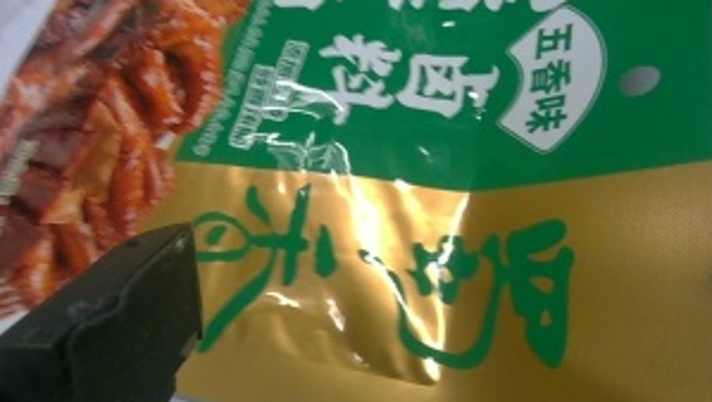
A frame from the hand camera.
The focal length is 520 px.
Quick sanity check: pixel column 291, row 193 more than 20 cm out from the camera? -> No.
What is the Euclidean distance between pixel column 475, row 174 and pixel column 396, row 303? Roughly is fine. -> Estimated: 4 cm.
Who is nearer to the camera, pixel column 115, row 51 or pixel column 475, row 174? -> Should be pixel column 475, row 174.
